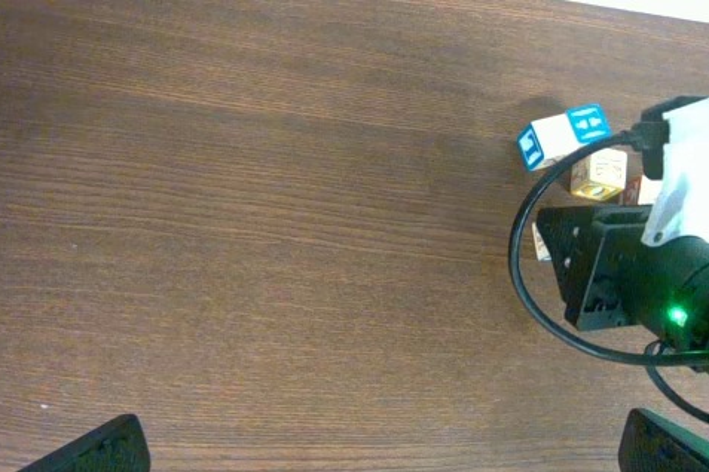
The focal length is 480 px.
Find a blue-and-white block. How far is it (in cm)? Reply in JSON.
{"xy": [556, 134], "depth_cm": 37.2}
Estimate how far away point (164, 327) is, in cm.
33.1
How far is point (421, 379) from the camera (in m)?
0.35
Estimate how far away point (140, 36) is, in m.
0.38
